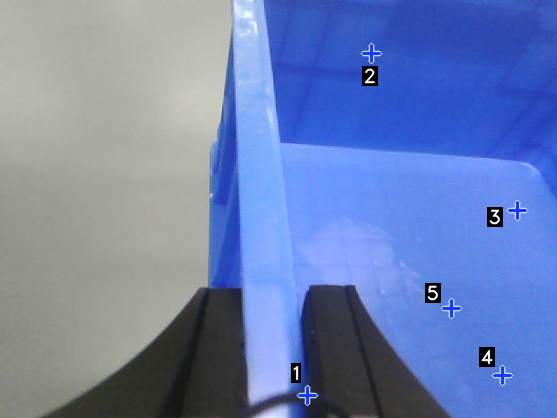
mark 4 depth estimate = 30.5 cm
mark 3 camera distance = 37.3 cm
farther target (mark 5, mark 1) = mark 5
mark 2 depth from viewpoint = 30.9 cm
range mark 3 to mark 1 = 35.3 cm
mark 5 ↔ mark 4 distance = 5.3 cm
